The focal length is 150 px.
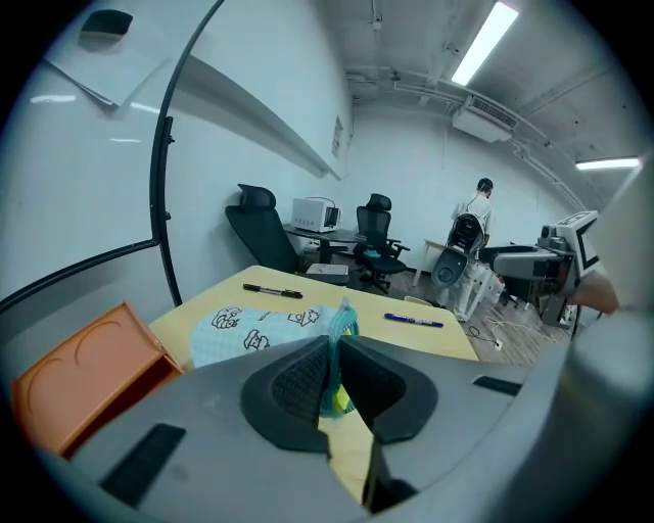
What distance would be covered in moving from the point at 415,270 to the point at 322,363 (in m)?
3.172

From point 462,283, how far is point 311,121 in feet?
7.403

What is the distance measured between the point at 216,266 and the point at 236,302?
2.249 ft

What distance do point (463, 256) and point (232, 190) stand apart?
2031mm

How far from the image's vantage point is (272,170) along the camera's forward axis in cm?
104.0

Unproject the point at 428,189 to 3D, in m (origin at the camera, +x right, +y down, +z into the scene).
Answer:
(1.763, -1.278, 2.316)

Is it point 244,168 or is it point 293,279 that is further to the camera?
point 244,168

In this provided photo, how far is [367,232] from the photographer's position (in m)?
1.813

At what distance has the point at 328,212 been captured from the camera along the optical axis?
1.203 meters

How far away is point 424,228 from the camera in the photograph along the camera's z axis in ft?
8.307

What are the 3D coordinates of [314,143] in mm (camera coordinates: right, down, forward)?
(-144, -1119, 1249)

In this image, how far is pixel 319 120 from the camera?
1192mm

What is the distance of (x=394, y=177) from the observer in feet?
7.896

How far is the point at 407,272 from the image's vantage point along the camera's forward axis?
266.9cm

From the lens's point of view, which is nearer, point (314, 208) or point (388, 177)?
point (314, 208)

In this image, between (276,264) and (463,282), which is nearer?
(276,264)

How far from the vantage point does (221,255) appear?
806 mm

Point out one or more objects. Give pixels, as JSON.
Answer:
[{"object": "pencil pouch", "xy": [257, 329]}]
